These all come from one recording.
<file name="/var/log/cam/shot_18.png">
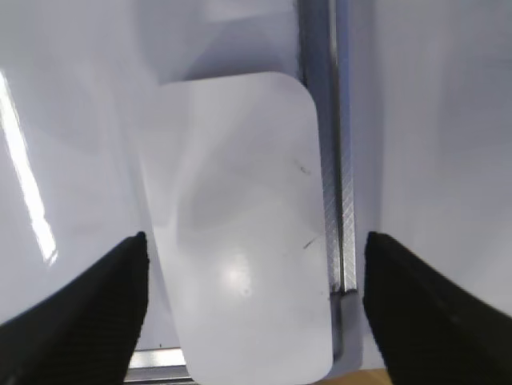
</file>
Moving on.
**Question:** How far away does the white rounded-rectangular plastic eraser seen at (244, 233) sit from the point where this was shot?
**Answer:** roughly 0.139 metres

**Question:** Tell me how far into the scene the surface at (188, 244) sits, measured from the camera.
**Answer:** roughly 0.141 metres

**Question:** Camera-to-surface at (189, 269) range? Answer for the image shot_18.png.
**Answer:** roughly 0.144 metres

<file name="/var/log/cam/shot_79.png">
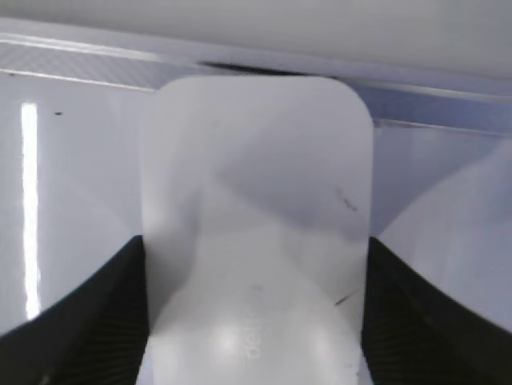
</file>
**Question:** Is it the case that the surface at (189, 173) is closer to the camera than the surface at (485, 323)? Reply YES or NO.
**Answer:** NO

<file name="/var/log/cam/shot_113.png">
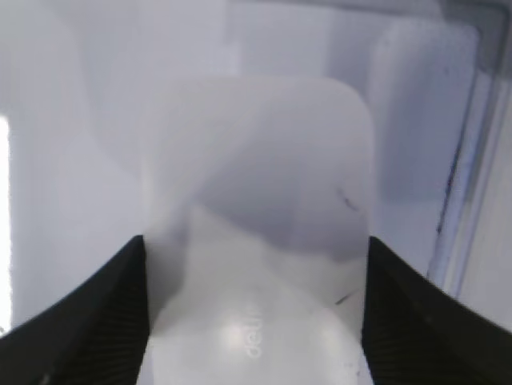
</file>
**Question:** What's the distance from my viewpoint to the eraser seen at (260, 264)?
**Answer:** roughly 0.104 metres

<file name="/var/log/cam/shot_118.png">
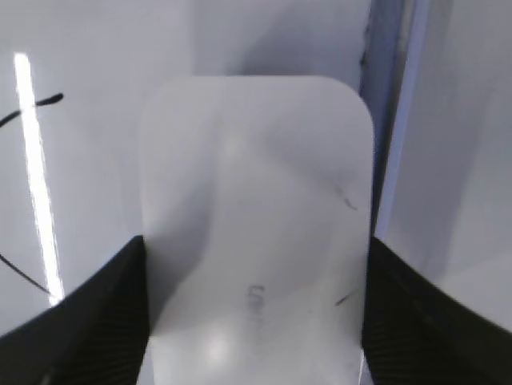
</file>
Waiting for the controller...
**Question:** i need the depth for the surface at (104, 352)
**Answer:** roughly 0.077 metres

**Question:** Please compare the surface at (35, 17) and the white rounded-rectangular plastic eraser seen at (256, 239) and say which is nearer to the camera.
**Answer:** the white rounded-rectangular plastic eraser seen at (256, 239)

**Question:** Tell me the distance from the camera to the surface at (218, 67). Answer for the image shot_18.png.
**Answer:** roughly 0.151 metres

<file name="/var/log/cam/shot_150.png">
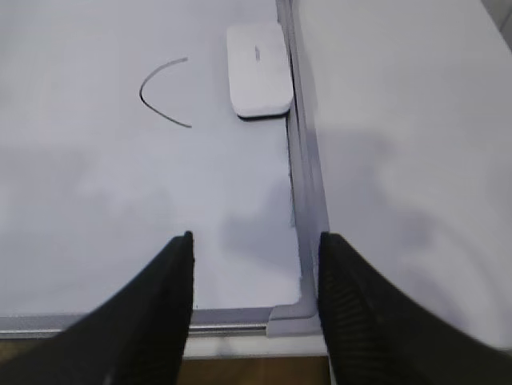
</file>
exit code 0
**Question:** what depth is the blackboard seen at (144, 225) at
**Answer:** roughly 0.341 metres

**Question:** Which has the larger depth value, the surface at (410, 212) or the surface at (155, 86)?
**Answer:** the surface at (155, 86)

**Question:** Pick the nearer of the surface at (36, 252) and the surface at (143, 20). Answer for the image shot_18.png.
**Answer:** the surface at (143, 20)

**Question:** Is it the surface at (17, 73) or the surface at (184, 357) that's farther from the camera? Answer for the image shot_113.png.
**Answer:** the surface at (17, 73)

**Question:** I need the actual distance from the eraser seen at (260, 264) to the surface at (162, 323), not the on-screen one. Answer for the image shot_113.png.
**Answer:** roughly 0.032 metres

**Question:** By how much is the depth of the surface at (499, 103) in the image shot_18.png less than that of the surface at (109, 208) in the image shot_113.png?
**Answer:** 0.058 metres

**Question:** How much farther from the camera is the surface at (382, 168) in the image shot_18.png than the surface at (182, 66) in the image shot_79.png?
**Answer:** 0.060 metres

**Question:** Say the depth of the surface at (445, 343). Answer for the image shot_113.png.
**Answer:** roughly 0.068 metres

